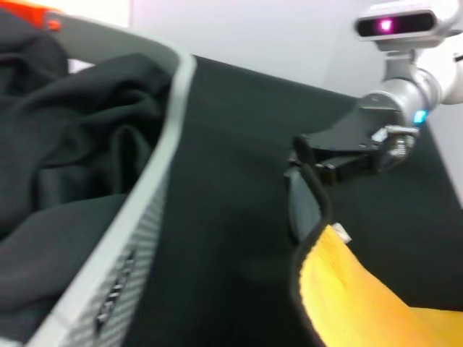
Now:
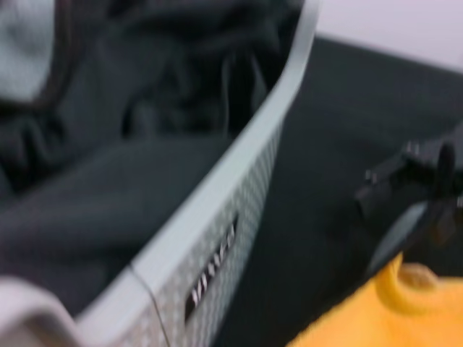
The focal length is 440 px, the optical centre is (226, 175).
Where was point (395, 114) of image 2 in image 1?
[270, 129]
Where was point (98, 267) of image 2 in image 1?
[32, 312]
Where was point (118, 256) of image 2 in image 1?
[44, 302]
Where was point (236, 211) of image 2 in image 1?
[133, 247]
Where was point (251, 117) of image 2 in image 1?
[138, 175]
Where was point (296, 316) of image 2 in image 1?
[190, 314]
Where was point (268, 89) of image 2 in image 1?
[150, 150]
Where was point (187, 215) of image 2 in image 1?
[92, 266]
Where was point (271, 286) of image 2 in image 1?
[170, 292]
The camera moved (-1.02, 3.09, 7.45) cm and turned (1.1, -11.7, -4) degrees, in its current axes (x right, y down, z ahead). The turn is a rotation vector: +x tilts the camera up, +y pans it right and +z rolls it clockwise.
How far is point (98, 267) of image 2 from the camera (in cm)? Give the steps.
In image 1: (32, 312)
Lens distortion: small
With the camera's turn undone = (32, 312) rotated by (-1.1, 11.7, 4) degrees = (122, 302)
Shift in y = 302 − 267 = 35 px
Pixels from centre = 302 − 175 = 127 px
Depth = (focal length × move down − pixels from centre × move ahead) ÷ shift = (440 × 3.09 − 127 × 7.45) ÷ 35 = (1359.6 − 946.15) ÷ 35 = 413.45 ÷ 35 = 11.8 cm
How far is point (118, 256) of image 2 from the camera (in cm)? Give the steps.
In image 1: (44, 302)
Lens distortion: small
With the camera's turn undone = (44, 302) rotated by (-1.1, 11.7, 4) degrees = (134, 294)
Shift in y = 294 − 256 = 38 px
Pixels from centre = 294 − 175 = 119 px
Depth = (focal length × move down − pixels from centre × move ahead) ÷ shift = (440 × 3.09 − 119 × 7.45) ÷ 38 = (1359.6 − 886.55) ÷ 38 = 473.05 ÷ 38 = 12.4 cm
